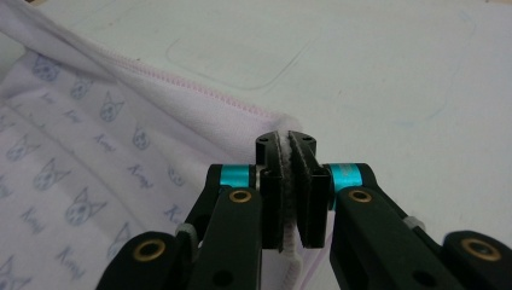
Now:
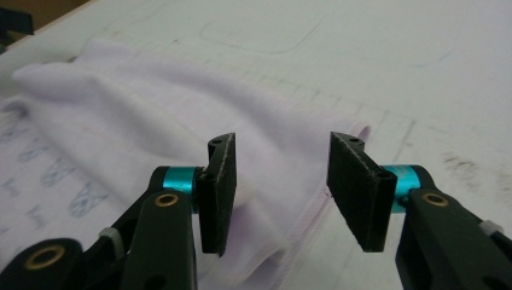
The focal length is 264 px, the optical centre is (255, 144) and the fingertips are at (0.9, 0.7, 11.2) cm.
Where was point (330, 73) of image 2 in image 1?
[306, 123]
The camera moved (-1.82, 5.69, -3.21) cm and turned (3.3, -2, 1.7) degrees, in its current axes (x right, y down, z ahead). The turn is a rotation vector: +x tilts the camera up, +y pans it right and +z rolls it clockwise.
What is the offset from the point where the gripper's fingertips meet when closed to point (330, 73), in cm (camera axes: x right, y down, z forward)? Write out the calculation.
Match in image 1: (306, 123)
Lens distortion: small
With the camera's turn undone = (306, 123) rotated by (-3.3, 2, -1.7) degrees = (315, 137)
Shift in y = 137 − 73 = 64 px
Pixels from centre = 137 − 144 = -7 px
Depth = (focal length × move down − pixels from centre × move ahead) / shift = (264 × 5.69 − (-7) × (-3.21)) / 64 = (1502.16 − 22.47) / 64 = 1479.69 / 64 = 23.1 cm
Right of the camera = (x − centre x) × depth / focal length = (330 − 255) × 23.1 / 264 = 6.6 cm
Down from the camera = (y − centre y) × depth / focal length = (73 − 144) × 23.1 / 264 = -6.2 cm
Offset = (right, down, depth) − fingertips = (6.6, -6.2, 23.1) − (0.9, 0.7, 11.2) = (5.7, -6.9, 11.9) cm
Is that point where the fingertips would close? no
